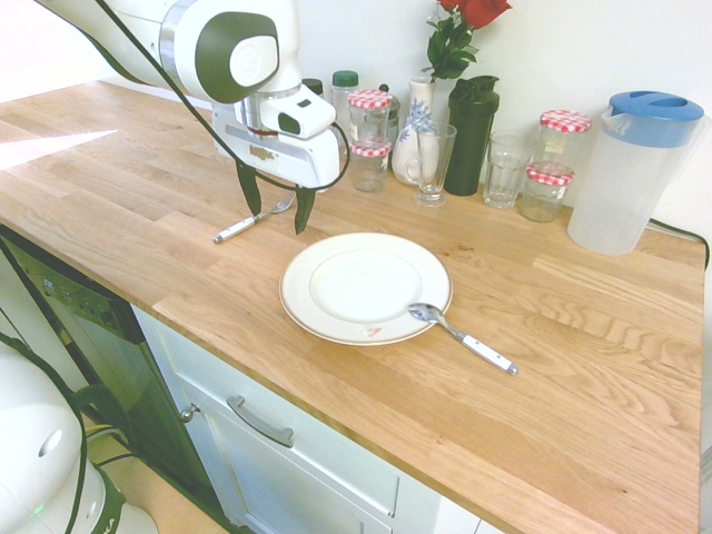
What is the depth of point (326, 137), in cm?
55.3
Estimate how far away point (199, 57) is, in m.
0.407
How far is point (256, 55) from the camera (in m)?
0.439
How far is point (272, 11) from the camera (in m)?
0.460
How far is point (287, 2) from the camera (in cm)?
47.2
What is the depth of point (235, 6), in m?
0.421
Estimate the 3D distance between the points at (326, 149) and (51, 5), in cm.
29.5
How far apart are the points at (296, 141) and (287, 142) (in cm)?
3.0
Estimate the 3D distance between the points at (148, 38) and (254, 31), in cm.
10.3
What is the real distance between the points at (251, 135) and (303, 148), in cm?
8.6
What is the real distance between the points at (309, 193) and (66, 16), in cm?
32.3
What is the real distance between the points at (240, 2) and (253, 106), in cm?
12.1
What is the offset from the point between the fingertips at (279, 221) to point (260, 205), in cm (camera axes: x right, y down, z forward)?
-3.2, -2.8, 0.9
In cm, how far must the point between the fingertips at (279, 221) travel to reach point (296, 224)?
4.8
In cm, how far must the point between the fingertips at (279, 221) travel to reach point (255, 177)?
7.7
